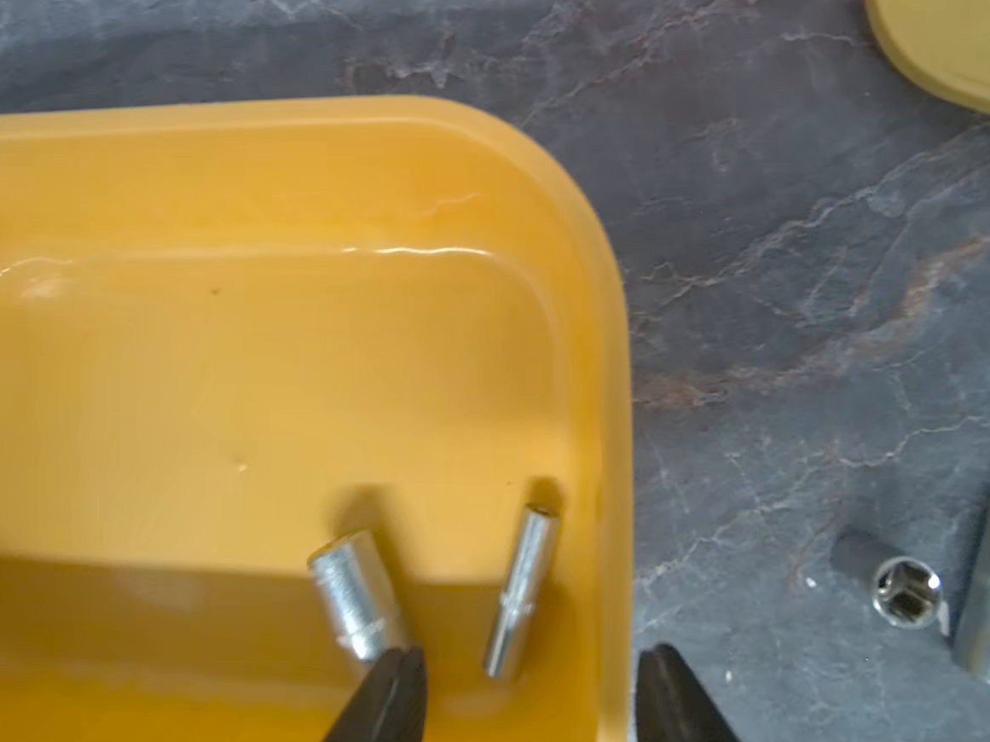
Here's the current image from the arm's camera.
Would denying that the thicker socket near (x=356, y=607) is to the left of the thin socket near (x=522, y=594) be a mistake? yes
If a tracker's offset is estimated x minus true x (rightward positive), and it put the estimate on the thin socket near (x=522, y=594) when the truth was the thicker socket near (x=356, y=607), is the offset negative or positive? positive
